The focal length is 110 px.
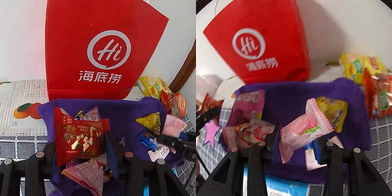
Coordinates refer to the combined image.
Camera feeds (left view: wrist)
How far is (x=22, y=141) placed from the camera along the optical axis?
16.9cm

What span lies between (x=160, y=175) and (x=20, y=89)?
34.2cm

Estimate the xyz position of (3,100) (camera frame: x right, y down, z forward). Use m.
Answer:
(-0.247, 0.004, 0.216)

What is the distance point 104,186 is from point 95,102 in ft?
0.594

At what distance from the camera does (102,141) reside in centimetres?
10.3

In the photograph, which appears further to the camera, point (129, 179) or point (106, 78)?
point (106, 78)

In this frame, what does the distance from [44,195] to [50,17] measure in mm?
188

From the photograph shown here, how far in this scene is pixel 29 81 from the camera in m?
0.289

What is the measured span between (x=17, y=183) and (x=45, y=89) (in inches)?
10.76

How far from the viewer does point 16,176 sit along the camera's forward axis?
0.047m

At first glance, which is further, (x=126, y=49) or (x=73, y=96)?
(x=73, y=96)

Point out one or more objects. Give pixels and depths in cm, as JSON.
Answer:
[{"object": "red bag", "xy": [95, 43], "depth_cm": 17.0}, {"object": "red snack packet", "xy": [80, 139], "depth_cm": 9.5}, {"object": "purple cloth", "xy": [122, 110], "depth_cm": 28.7}]

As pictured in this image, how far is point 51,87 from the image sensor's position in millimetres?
224

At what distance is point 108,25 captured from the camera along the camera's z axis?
14.8cm

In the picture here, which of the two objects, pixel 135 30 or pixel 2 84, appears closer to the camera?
pixel 135 30

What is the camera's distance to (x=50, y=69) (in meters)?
0.188

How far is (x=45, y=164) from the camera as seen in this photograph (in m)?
0.062

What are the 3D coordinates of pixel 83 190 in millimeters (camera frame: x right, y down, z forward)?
(-19, 149, 132)
